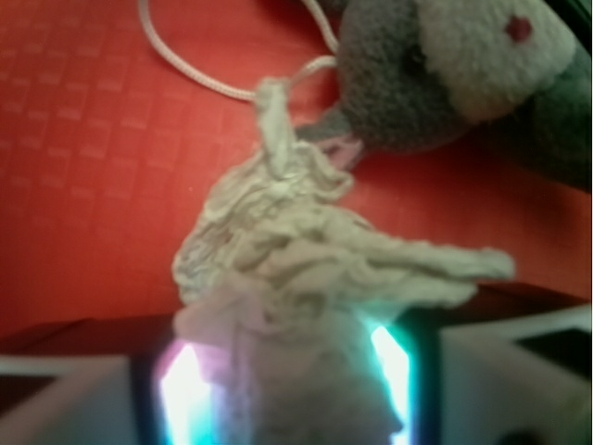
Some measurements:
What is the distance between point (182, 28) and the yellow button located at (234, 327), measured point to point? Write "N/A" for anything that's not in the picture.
N/A
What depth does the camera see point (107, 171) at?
6.6 centimeters
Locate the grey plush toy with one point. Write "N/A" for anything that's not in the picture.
(445, 83)
